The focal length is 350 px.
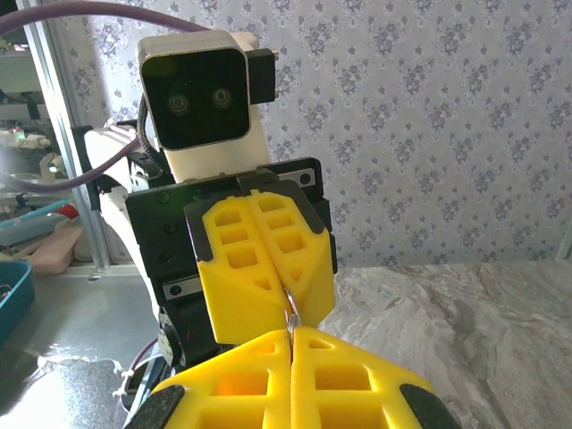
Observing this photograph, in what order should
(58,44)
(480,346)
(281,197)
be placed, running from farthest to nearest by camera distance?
(58,44), (480,346), (281,197)

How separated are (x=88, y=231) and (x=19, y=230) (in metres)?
0.216

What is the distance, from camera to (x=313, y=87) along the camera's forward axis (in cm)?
61.4

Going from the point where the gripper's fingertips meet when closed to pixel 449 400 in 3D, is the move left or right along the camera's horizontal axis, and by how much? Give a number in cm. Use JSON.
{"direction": "right", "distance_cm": 20.4}

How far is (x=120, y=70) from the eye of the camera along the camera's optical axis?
585 millimetres

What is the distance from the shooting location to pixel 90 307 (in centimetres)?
60.0

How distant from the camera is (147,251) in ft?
0.544

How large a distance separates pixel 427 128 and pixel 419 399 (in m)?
0.673

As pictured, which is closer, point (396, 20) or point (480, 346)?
point (480, 346)

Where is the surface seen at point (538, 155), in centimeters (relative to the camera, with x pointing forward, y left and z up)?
(68.9, -50.1, 12.0)

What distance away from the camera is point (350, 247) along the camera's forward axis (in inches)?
29.76

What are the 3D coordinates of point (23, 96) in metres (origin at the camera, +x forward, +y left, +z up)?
(0.681, 0.520, 0.235)

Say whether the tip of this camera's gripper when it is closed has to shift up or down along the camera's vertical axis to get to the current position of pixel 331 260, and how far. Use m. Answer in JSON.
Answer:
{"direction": "up", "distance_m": 0.018}

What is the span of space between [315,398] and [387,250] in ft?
2.420

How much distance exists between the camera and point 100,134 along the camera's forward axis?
1.388 feet

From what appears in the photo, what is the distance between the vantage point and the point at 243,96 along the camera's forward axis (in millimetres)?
155

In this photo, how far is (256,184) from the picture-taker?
0.165 meters

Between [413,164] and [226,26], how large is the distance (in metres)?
0.422

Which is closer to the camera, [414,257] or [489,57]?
[489,57]

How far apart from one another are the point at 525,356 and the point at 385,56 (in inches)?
20.40

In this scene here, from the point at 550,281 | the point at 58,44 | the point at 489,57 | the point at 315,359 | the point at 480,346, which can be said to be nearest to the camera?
the point at 315,359

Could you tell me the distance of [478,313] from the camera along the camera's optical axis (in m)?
0.582

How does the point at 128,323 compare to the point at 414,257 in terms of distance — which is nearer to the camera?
the point at 128,323

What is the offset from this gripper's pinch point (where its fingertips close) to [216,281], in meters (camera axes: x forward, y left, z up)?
(0.023, 0.025, 0.013)

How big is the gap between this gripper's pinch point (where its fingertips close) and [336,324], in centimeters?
49.6

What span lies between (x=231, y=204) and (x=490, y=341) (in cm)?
53.8

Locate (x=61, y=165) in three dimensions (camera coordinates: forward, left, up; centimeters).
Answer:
(100.1, 65.4, 14.2)
